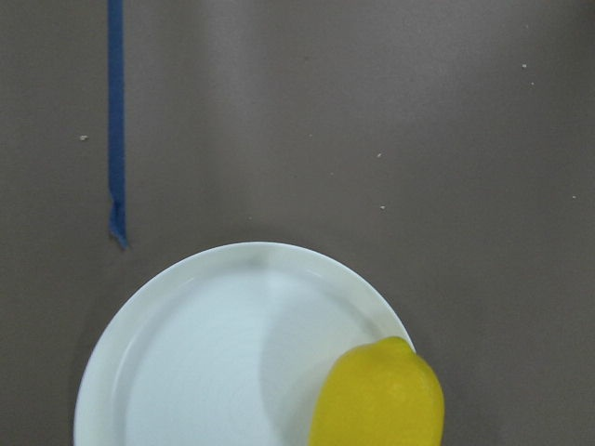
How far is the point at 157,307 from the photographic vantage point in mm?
237

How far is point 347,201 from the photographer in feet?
0.86

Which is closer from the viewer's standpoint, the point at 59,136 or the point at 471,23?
the point at 59,136

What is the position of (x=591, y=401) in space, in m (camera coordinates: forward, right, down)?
(0.257, 0.176, 0.106)

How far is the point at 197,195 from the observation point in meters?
0.26

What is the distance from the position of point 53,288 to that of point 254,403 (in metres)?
0.13

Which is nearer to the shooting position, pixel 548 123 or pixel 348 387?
pixel 348 387

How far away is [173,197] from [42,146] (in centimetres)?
8.4

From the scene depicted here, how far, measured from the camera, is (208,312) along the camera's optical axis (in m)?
0.24

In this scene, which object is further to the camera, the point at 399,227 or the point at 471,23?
the point at 471,23

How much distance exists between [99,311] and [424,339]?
19.0 centimetres

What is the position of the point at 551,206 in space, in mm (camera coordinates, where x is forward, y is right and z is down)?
(271, 159, -12)

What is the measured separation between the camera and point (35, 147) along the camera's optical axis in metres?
0.26

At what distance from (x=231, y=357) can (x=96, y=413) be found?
0.07 meters

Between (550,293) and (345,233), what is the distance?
0.13 m

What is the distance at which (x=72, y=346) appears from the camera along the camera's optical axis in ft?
0.80

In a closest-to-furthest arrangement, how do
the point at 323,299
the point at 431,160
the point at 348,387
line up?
the point at 348,387, the point at 323,299, the point at 431,160

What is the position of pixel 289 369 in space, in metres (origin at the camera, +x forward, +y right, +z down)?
(0.243, -0.005, 0.081)

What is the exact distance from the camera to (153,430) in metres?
0.23

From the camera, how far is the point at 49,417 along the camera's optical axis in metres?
0.24

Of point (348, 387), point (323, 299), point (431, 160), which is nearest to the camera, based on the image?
point (348, 387)

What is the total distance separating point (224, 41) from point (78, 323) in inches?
7.54

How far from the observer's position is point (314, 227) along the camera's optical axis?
0.26m
